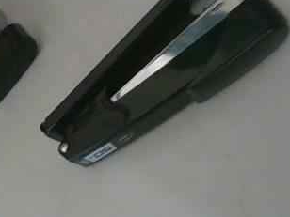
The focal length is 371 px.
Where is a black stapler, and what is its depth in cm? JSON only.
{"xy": [165, 67], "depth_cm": 21.2}
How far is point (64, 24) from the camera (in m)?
0.307
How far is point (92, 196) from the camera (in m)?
0.233
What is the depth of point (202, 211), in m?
0.196
